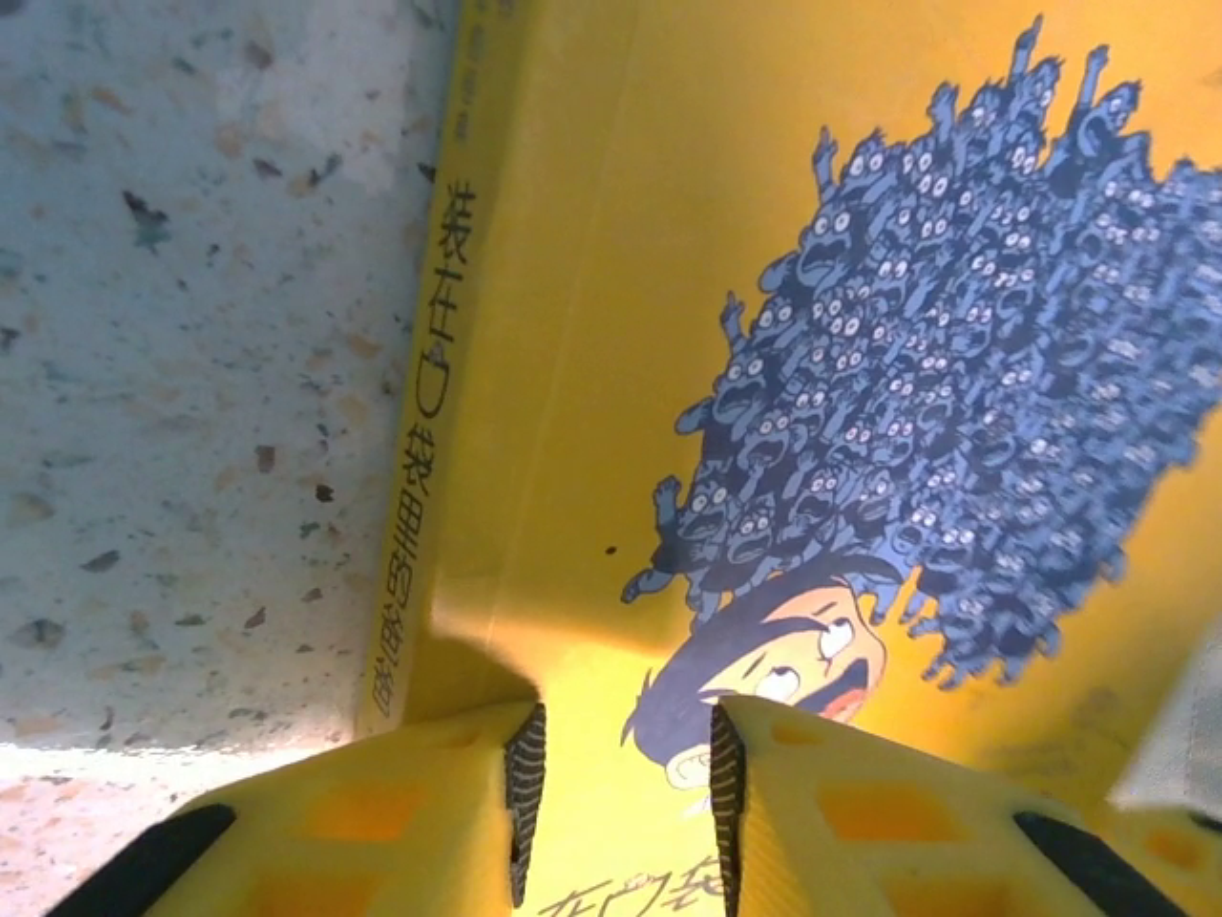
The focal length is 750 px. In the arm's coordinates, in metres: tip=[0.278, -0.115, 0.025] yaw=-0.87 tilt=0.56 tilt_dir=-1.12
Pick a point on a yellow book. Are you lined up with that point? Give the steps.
Yellow book: at (816, 358)
Spot straight below the gripper: (607, 711)
Gap right in the picture ≈ 0.027 m
Gap up in the picture ≈ 0.043 m
Picture right, in the arm's axes = (cos(yaw), sin(yaw)) = (cos(-0.87), sin(-0.87)) = (0.645, -0.764)
Picture up, in the arm's axes = (-sin(yaw), cos(yaw)) = (0.764, 0.645)
Move = gap right × picture right + gap up × picture up = 0.027 × (0.645, -0.764) + 0.043 × (0.764, 0.645) = (0.050, 0.007) m
Target = tip + move = (0.278, -0.115) + (0.050, 0.007) = (0.328, -0.108) m
Length of the move = √(0.050² + 0.007²) = 0.050 m
Lined up (within 0.02 m)? 0.050 ≥ 0.02, so no
